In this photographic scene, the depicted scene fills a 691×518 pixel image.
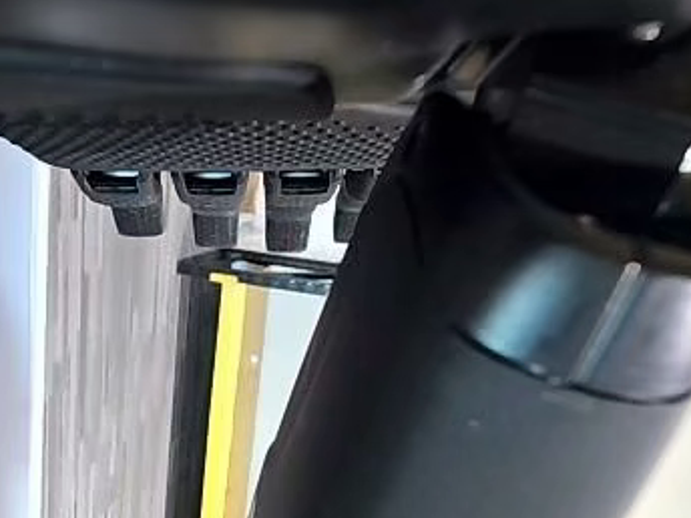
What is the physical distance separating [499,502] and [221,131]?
5.9cm

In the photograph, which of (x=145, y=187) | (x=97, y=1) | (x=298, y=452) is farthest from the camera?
(x=145, y=187)

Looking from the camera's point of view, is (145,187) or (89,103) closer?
(89,103)

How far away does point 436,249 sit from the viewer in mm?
62

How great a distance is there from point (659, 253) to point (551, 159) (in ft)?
0.04

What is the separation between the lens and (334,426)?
2.77 inches

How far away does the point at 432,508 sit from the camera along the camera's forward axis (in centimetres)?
6.8

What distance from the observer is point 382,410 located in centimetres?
6.6

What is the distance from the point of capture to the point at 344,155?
0.312ft

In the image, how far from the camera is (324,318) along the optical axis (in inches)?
2.99

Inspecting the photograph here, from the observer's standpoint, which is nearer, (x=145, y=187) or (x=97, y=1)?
(x=97, y=1)

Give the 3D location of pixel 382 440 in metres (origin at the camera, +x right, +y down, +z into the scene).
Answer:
(0.004, 0.020, 0.067)

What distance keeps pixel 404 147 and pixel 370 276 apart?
0.047ft

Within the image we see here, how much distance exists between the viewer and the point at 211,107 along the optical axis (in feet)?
0.21

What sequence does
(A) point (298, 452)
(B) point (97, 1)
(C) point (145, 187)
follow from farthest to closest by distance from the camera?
(C) point (145, 187)
(A) point (298, 452)
(B) point (97, 1)

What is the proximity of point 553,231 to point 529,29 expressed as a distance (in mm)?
17

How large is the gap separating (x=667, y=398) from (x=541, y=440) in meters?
0.01

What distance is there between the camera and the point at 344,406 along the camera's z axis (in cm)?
6.9

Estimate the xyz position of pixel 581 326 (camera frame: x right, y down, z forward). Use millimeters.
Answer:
(21, 6, 59)

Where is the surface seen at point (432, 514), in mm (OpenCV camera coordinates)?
(9, 29, 68)

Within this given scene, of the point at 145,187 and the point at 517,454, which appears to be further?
the point at 145,187

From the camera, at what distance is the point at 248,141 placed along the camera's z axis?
90 millimetres
